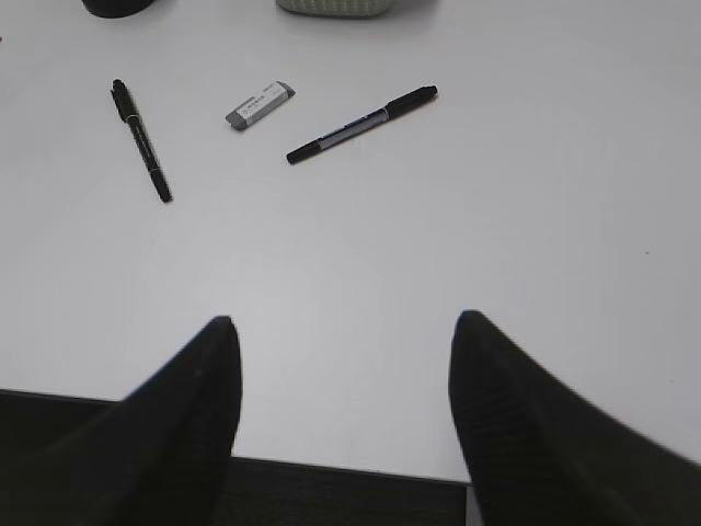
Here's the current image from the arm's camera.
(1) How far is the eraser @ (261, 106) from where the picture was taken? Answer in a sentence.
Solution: Looking through the camera, the eraser @ (261, 106) is about 44.3 cm away.
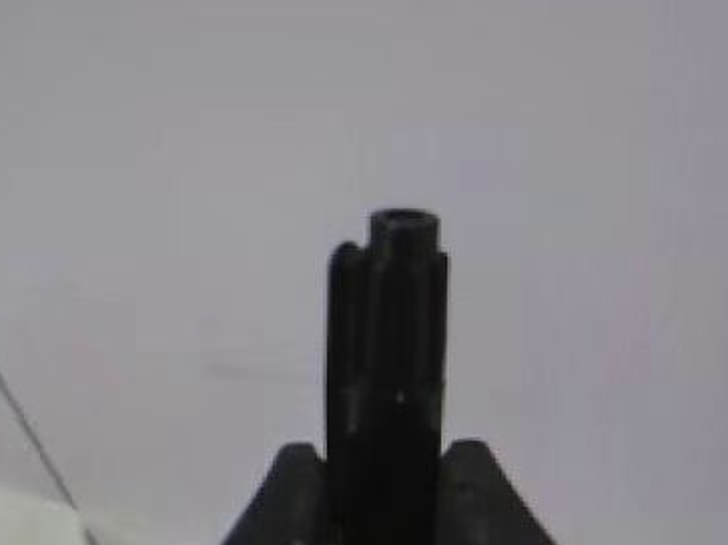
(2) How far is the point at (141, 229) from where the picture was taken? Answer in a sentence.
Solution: Looking through the camera, the point at (141, 229) is about 36.4 cm away.
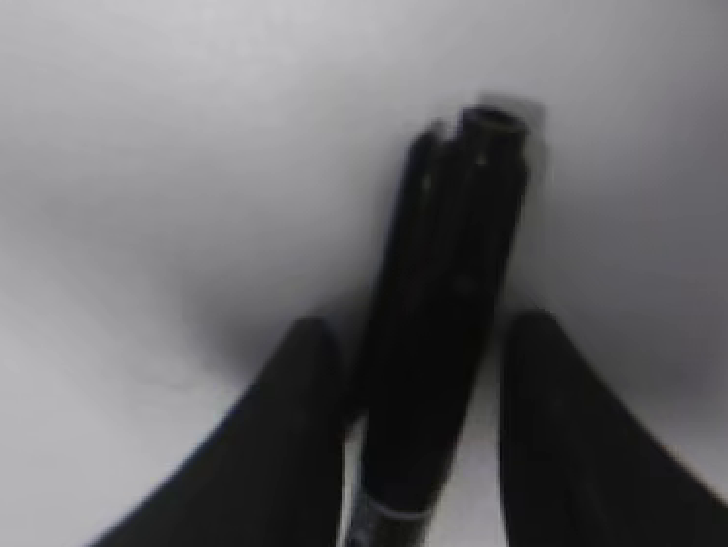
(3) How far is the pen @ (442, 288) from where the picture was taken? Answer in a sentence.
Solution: Looking through the camera, the pen @ (442, 288) is about 10.3 cm away.
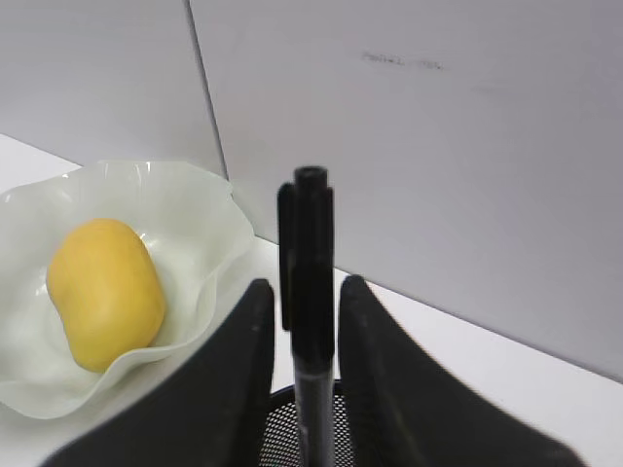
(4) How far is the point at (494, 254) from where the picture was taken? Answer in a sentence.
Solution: Looking through the camera, the point at (494, 254) is about 27.2 cm away.
